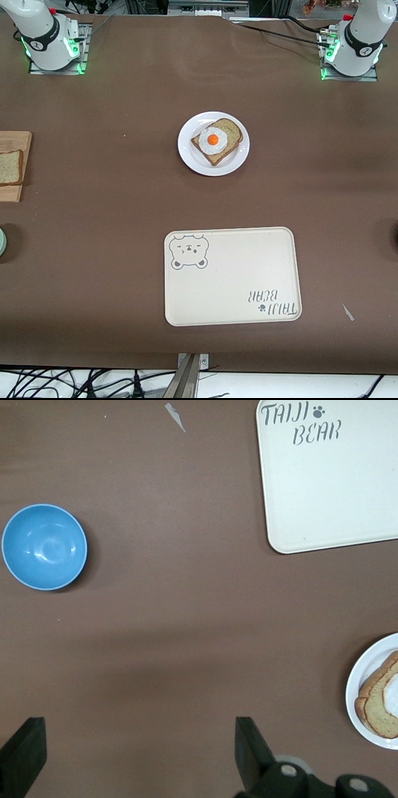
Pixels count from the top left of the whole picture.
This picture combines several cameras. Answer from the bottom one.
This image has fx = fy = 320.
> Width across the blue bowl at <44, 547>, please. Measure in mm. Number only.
139
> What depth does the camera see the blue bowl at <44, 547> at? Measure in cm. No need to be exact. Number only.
55
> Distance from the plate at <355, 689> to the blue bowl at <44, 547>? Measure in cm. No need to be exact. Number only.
60
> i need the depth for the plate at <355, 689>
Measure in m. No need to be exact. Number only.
0.57
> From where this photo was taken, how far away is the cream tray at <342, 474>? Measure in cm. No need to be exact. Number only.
55
